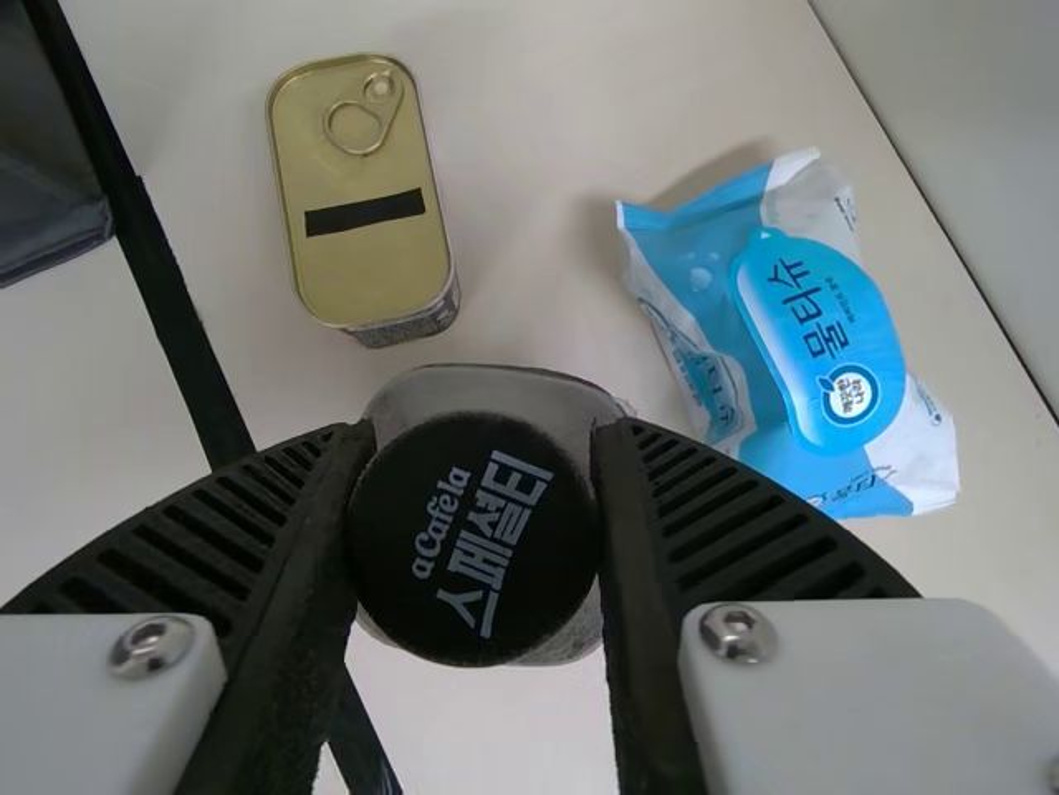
### Before I do anything, I need to know how wide the blue-white packet at column 773, row 327 is.
About 0.082 meters.

### What depth would a depth sensor at the camera report for the black strip at column 402, row 206?
About 0.231 meters.

### how long the blue-white packet at column 773, row 327 in real life
About 0.137 meters.

### How far is the black strip at column 402, row 206 located from the blue-white packet at column 773, row 327?
About 0.134 meters.

